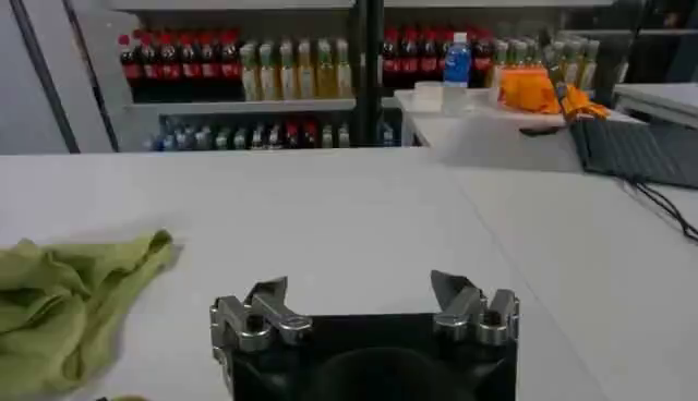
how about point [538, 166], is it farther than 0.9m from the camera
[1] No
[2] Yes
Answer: 1
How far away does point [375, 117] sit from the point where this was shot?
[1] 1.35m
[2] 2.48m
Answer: 1
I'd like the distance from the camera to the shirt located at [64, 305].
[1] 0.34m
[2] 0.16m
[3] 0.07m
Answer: 1
